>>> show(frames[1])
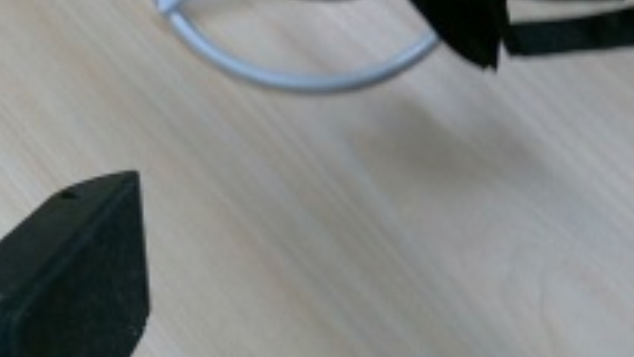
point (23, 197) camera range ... 10.0 inches.
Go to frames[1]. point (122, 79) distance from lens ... 10.5 inches.
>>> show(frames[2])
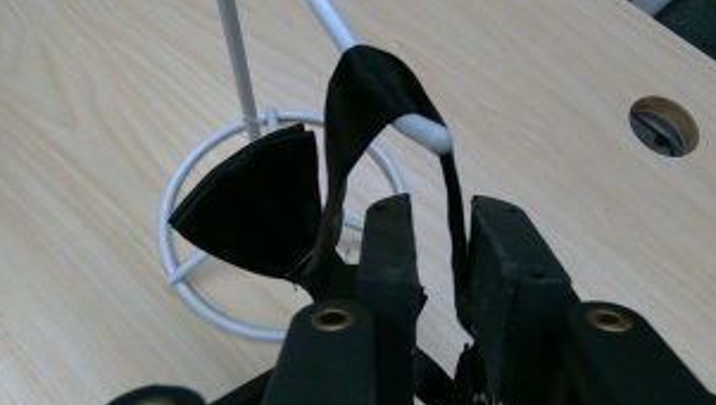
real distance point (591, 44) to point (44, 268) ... 14.7 inches.
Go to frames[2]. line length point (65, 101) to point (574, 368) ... 13.3 inches.
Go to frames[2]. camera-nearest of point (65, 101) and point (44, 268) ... Point (44, 268).
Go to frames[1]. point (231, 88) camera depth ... 10.4 inches.
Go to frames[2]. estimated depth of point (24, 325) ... 10.5 inches.
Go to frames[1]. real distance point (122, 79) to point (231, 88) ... 1.7 inches.
